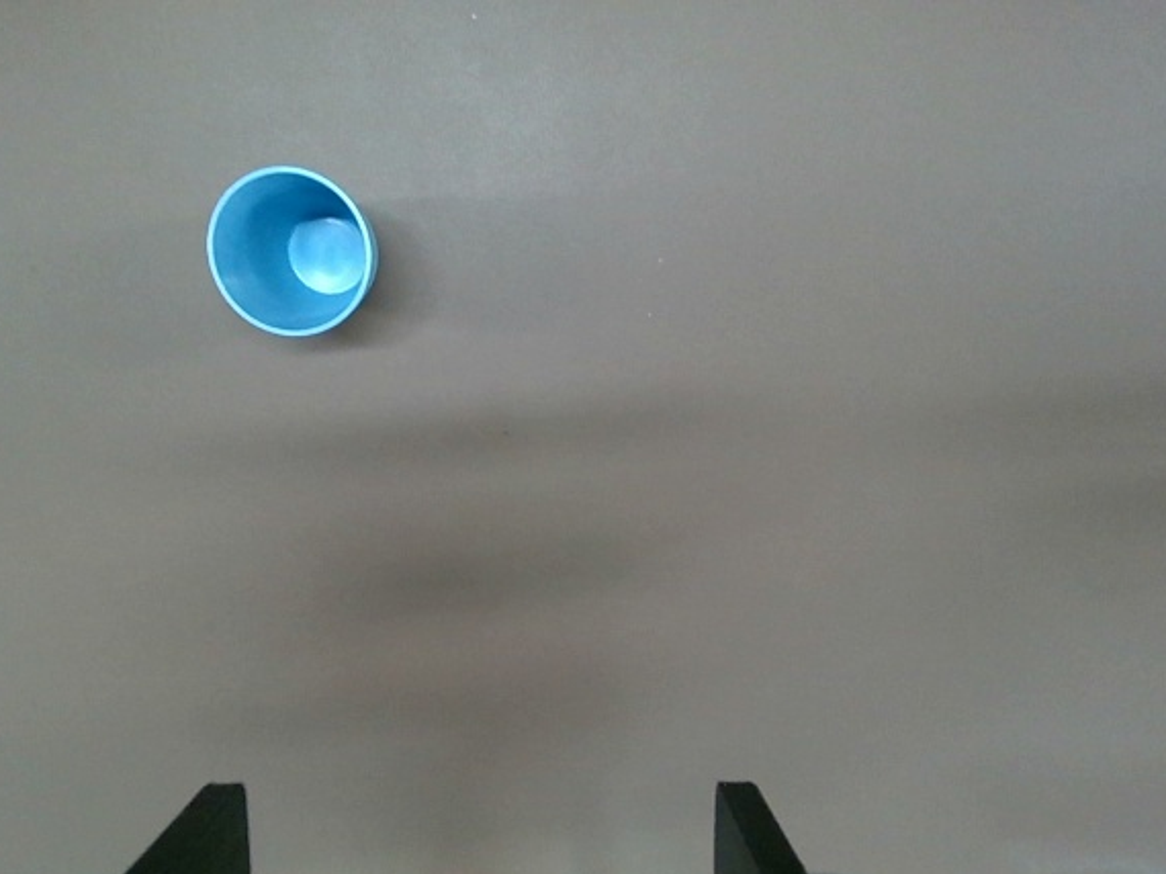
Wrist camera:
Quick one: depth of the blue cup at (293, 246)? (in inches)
18.6 in
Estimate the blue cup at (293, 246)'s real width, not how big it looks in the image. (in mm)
89 mm
